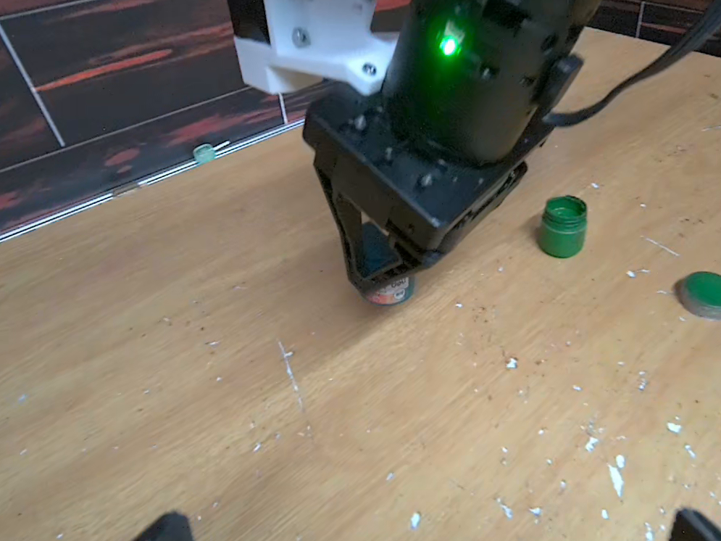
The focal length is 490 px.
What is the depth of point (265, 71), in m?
0.206
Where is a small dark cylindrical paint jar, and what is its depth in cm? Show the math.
Pixel: (564, 214)
Edges: (563, 196), (563, 257)
Apparent size = 257 - 196 = 61 px
True size: about 4.3 cm
Depth = focal length * true size / apparent size = 490 * 4.3 / 61 = 34.5 cm
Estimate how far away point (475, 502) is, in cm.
23.8
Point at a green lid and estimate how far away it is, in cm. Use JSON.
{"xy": [709, 296], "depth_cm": 31.4}
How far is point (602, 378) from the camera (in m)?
0.285
